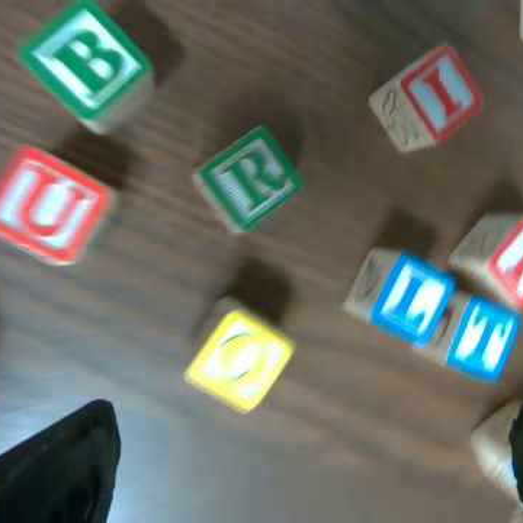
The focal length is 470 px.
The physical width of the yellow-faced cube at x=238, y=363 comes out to three centimetres.
